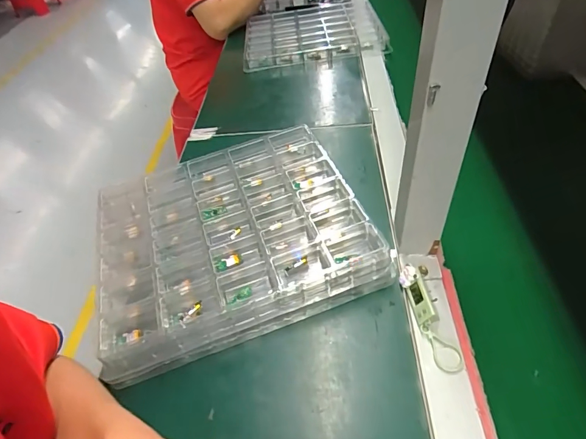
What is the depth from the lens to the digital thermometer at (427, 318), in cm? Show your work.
Edge pixels: (408, 263), (454, 373)
True size across the view ~ 11.5 cm
Size in pixels = sqrt((454 - 408)**2 + (373 - 263)**2) = 119 px
Focal length ~ 390 px
Distance = focal length * true size / size in pixels = 390 * 11.5 / 119 = 37.7 cm
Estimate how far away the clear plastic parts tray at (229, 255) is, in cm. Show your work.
Edge pixels: (98, 356), (389, 246)
True size across the view ~ 36.0 cm
Size in pixels = sqrt((389 - 98)**2 + (356 - 246)**2) = 311 px
Distance = focal length * true size / size in pixels = 390 * 36.0 / 311 = 45.1 cm
